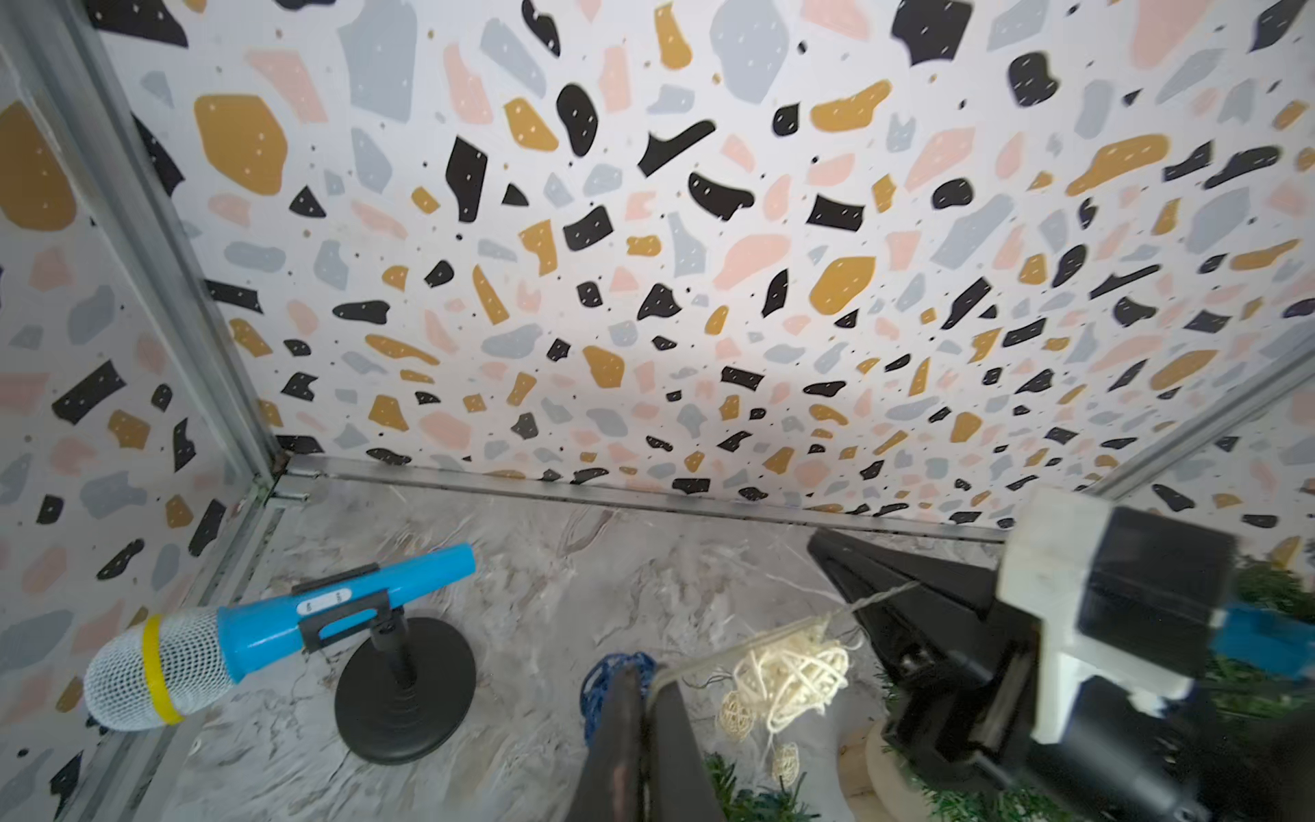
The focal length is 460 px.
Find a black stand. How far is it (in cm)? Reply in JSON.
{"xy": [404, 694], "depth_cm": 40.0}
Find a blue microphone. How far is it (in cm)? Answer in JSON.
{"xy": [175, 660], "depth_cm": 21.9}
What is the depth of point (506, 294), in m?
0.412
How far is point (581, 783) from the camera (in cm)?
6.4
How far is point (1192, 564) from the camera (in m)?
0.116
